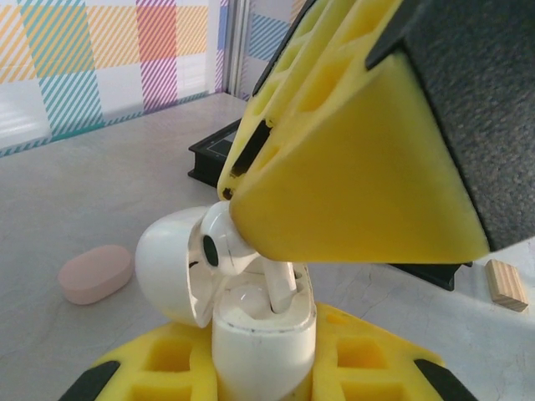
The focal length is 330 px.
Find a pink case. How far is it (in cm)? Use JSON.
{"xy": [96, 272], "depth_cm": 27.6}
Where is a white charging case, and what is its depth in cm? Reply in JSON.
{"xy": [261, 346], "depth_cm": 5.4}
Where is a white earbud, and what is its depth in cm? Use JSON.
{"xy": [219, 242], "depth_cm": 6.1}
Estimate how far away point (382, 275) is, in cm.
36.1
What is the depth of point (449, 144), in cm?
4.1
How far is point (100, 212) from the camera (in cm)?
37.0
